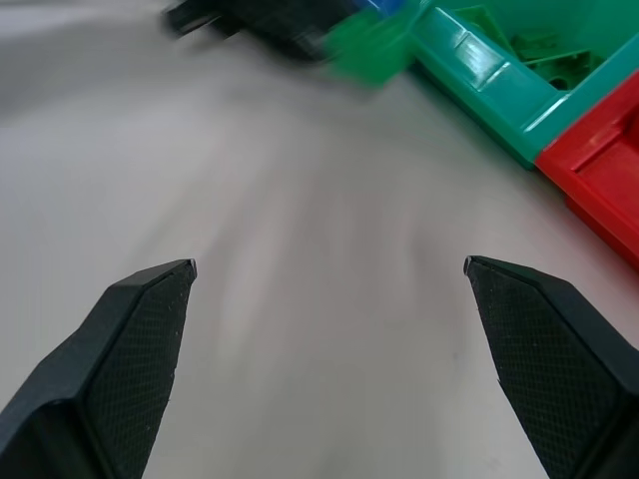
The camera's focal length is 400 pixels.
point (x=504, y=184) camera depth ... 208 millimeters
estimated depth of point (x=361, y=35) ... 209 millimeters
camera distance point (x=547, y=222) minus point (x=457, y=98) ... -36 millimeters
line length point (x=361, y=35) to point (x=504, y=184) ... 109 millimeters
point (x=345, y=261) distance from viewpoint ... 172 millimeters
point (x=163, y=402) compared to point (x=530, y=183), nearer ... Point (x=163, y=402)
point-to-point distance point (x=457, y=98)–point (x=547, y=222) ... 88 millimeters
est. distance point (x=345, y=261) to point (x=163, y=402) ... 106 millimeters
